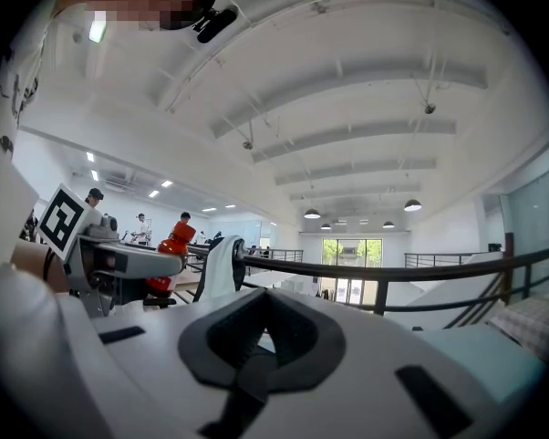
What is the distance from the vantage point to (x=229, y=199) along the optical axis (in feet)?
12.206

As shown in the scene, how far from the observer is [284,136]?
3.126m

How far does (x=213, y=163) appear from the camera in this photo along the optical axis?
3.200 meters

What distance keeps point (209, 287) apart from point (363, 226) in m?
6.440

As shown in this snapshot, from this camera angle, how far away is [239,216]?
19.699 feet

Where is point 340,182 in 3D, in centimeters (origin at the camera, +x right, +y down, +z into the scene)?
(239.7, -133.1, 466.1)

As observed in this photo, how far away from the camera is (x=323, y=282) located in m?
6.298

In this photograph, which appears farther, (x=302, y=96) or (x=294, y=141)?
(x=294, y=141)

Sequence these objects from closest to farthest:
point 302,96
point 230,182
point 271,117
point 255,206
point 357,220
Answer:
point 302,96, point 271,117, point 230,182, point 255,206, point 357,220

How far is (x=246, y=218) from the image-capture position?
19.438 feet

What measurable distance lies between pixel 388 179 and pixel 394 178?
23.0 centimetres

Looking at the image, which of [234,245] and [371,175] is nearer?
[234,245]

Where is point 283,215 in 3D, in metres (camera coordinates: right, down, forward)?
(0.355, -0.151, 5.656)

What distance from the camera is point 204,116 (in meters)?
2.289

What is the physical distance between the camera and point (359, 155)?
3421 mm

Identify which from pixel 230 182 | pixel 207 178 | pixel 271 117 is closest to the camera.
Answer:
pixel 271 117

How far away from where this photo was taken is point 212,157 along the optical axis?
3.160m

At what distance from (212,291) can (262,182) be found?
4.299m

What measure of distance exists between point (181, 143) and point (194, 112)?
73.9 cm

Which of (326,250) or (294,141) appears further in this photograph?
(326,250)

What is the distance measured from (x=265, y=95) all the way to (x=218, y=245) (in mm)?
2668

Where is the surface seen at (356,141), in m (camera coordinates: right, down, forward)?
(2.046, -1.976, 2.917)

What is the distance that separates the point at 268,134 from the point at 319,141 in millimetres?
1256
